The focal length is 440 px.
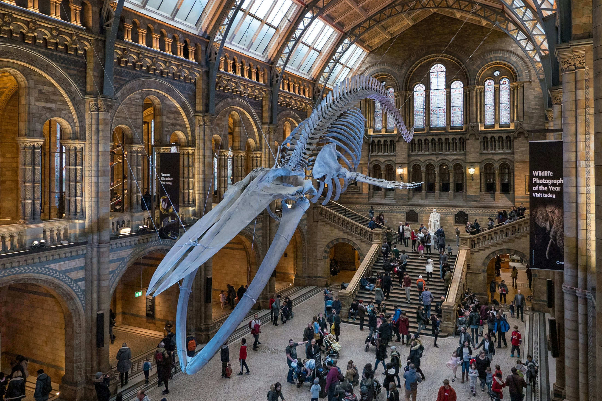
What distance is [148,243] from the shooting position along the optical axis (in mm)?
15892

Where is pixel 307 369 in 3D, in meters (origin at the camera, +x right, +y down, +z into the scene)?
(0.22, 4.72, 12.57)

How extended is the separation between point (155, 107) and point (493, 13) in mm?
17364

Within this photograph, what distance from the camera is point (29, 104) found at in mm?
12478

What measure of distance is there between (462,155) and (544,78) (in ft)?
22.8

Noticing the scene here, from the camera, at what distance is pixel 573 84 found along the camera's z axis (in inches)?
324

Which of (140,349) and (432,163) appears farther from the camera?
(432,163)

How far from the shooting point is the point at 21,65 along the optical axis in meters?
12.2

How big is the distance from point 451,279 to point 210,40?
14161 mm

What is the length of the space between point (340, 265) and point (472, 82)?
14561 millimetres

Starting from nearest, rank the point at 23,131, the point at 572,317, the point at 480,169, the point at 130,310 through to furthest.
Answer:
the point at 572,317, the point at 23,131, the point at 130,310, the point at 480,169

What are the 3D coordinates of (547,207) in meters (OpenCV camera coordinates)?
(5.32, 0.15, 9.03)

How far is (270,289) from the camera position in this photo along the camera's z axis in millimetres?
21875

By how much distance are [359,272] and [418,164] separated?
1042 centimetres

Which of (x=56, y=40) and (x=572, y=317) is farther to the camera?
(x=56, y=40)

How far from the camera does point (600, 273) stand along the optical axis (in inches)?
174

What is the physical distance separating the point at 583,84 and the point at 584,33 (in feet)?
3.18

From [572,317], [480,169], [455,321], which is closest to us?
[572,317]

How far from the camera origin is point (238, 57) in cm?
2000

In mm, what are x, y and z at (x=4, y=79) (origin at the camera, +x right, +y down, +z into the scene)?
(-9632, -3984, 14996)

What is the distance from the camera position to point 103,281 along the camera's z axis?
13970mm

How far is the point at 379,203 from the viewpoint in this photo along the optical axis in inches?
1102
